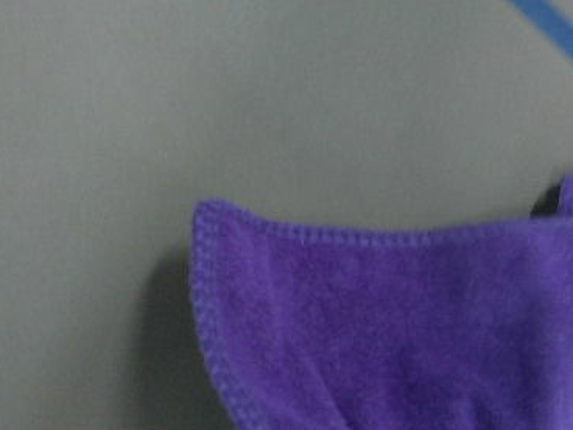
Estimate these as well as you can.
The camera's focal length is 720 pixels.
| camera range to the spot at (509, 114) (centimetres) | 22.9 |
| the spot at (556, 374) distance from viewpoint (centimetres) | 21.8 |
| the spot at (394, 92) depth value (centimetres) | 21.6 |
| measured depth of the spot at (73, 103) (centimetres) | 18.9 |
